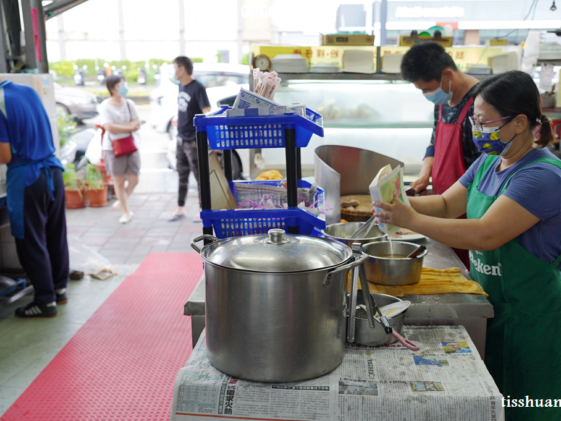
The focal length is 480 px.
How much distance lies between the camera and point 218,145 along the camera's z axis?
1.80 metres

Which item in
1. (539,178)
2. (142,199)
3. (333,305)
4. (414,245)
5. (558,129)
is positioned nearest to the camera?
(333,305)

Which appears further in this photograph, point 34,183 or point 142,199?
point 142,199

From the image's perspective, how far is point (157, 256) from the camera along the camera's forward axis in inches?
197

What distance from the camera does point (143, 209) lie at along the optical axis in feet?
22.3

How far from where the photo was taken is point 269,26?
21.3 metres

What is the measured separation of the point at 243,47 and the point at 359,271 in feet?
69.9

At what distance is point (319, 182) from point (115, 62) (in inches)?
854

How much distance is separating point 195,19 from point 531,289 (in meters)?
22.3

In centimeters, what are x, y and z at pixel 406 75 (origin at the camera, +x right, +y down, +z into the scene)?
(75, -80, 284)

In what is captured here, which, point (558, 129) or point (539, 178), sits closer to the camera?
point (539, 178)

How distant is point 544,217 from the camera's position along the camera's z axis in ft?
5.13

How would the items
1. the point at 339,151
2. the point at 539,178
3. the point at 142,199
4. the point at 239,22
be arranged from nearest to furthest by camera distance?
the point at 539,178
the point at 339,151
the point at 142,199
the point at 239,22

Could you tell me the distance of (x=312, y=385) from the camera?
4.23ft

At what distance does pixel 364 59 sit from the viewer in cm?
405

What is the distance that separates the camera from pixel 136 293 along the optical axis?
4153 mm

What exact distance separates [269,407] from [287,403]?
49 mm

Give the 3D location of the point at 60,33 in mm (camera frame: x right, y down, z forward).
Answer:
(-10316, -8282, 22854)

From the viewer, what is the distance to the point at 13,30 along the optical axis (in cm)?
428

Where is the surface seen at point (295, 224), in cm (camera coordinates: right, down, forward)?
(6, 5, 184)

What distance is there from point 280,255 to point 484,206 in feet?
3.21

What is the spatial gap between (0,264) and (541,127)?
4.43m

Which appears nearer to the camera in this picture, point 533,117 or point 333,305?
point 333,305
